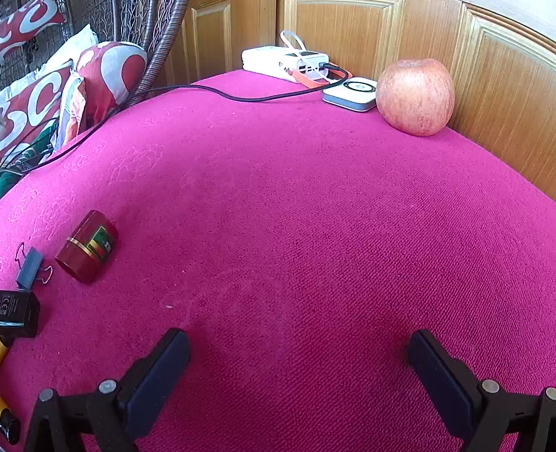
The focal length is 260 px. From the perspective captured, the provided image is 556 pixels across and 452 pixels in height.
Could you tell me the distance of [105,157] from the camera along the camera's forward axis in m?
0.241

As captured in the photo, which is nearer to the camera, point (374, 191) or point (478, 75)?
point (374, 191)

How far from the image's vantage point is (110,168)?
0.223 metres

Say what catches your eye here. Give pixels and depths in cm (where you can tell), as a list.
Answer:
- binder clip (30, 268)
- apple (415, 95): 19.2 cm
- white charger puck (351, 93): 26.8 cm
- red cylinder (86, 247): 12.7 cm
- power bank (284, 64): 33.6 cm

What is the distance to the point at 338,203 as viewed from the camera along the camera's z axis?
0.165 m

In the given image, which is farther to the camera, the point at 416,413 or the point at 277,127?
the point at 277,127

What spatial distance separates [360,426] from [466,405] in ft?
0.160

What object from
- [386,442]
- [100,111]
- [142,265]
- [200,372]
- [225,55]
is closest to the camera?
[386,442]

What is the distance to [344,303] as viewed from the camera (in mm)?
119

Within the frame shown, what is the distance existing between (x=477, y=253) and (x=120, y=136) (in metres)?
0.377

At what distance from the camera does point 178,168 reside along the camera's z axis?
20.6 cm

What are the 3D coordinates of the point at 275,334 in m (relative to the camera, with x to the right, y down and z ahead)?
(-0.001, 0.049, 0.111)

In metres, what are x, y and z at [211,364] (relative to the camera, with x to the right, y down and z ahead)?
(-0.031, 0.061, 0.103)

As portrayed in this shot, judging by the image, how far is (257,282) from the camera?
13.0 centimetres

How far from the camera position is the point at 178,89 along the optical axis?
1.210ft

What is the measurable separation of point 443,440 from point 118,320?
6.81 inches

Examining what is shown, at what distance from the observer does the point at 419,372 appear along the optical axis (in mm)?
84

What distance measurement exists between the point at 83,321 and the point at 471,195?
289mm
